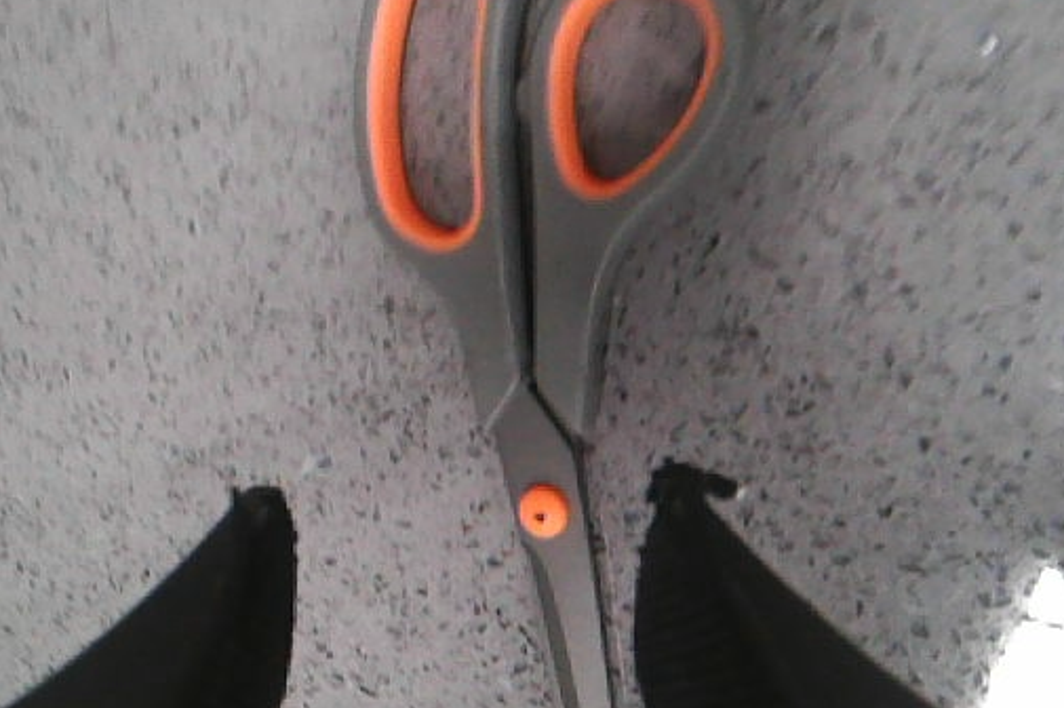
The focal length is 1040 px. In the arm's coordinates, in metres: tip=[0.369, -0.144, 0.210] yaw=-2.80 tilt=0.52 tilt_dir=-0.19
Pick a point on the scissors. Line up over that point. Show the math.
Scissors: pixel (523, 270)
Where the gripper would land: (666, 405)
Gap right in the picture ≈ -0.029 m
Gap up in the picture ≈ 0.024 m
Picture right, in the arm's axes = (cos(yaw), sin(yaw)) = (cos(-2.80), sin(-2.80)) = (-0.942, -0.335)
Picture up, in the arm's axes = (-sin(yaw), cos(yaw)) = (0.335, -0.942)
Move = gap right × picture right + gap up × picture up = -0.029 × (-0.942, -0.335) + 0.024 × (0.335, -0.942) = (0.035, -0.013) m
Goal = tip + move = (0.369, -0.144) + (0.035, -0.013) = (0.404, -0.157) m
Length of the move = √(0.035² + (-0.013)²) = 0.037 m
Lined up already (within 0.02 m)? 0.037 ≥ 0.02, so no
